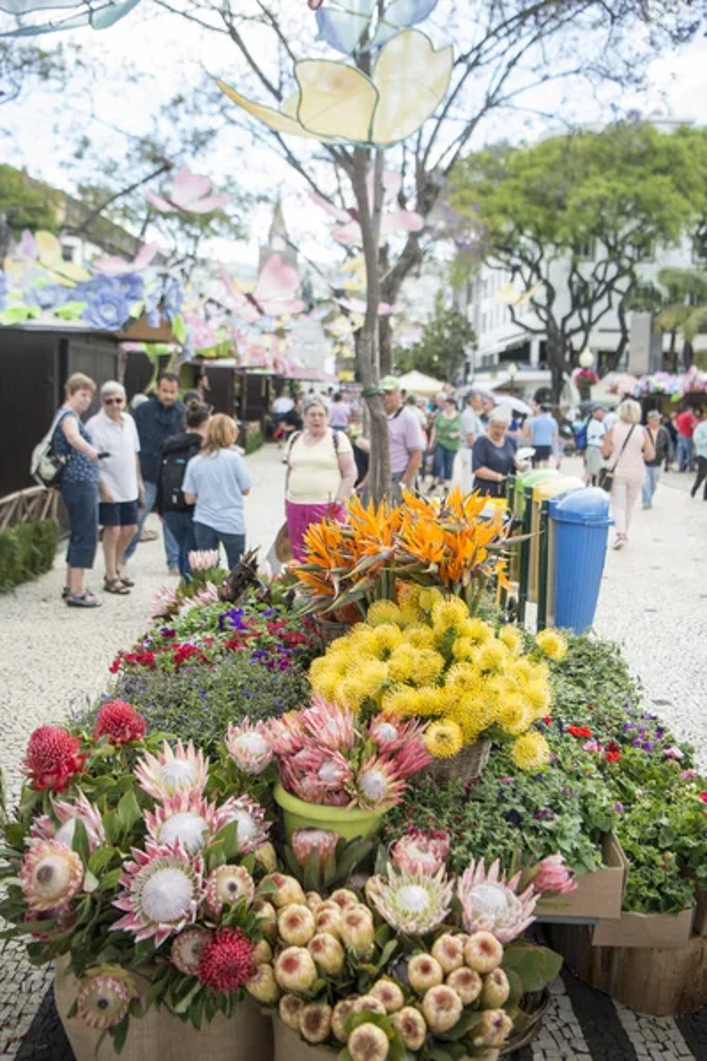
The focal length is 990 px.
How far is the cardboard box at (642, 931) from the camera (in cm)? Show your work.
Opposite edges: (592, 932), (692, 927)
True size ≈ 27.7 cm
Size in pixels = sqrt((692 - 592)^2 + (932 - 927)^2) = 100 px
Depth = focal length * true size / size in pixels = 990 * 27.7 / 100 = 274.2 cm
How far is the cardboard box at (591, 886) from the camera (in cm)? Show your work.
Opposite edges: (537, 920), (618, 842)
True size ≈ 29.8 cm
Size in pixels = sqrt((618 - 537)^2 + (920 - 842)^2) = 112 px
Depth = focal length * true size / size in pixels = 990 * 29.8 / 112 = 263.4 cm
